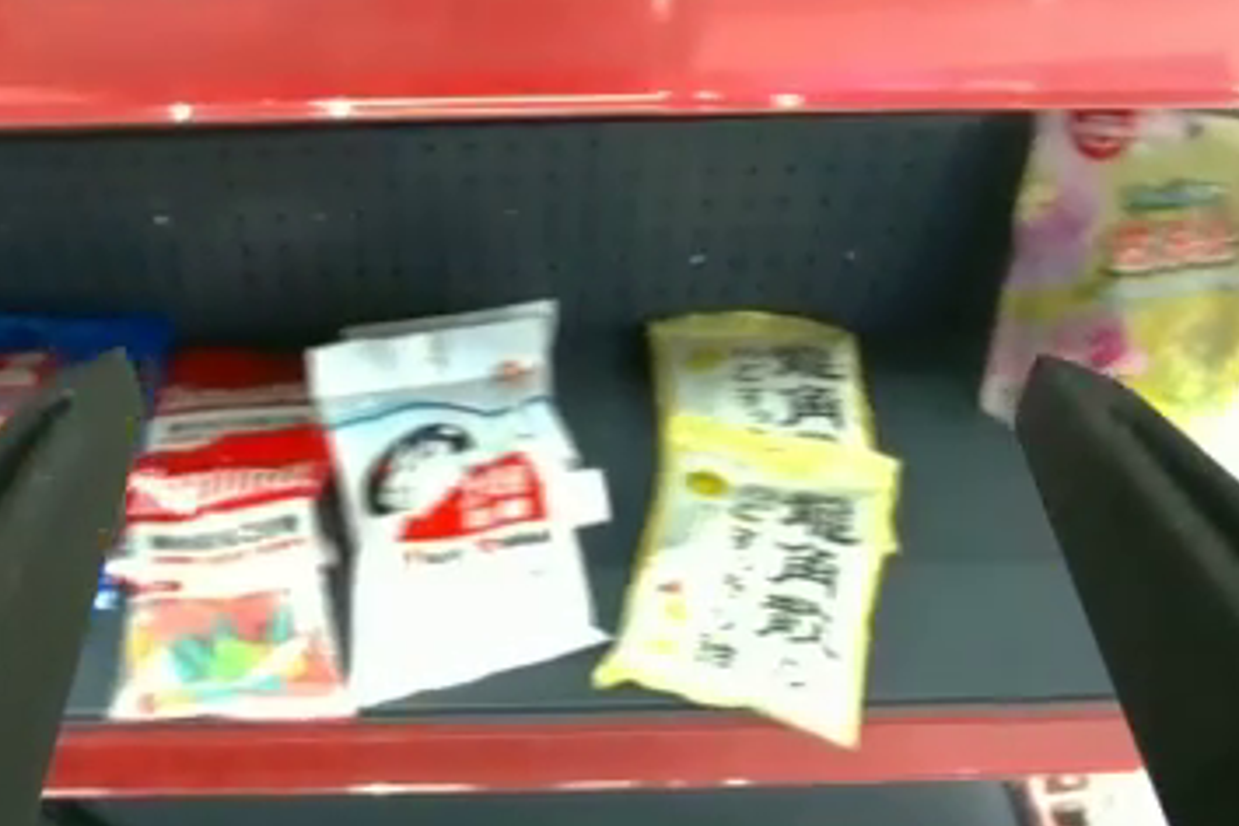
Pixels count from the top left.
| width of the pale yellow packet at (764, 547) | 13 centimetres. |
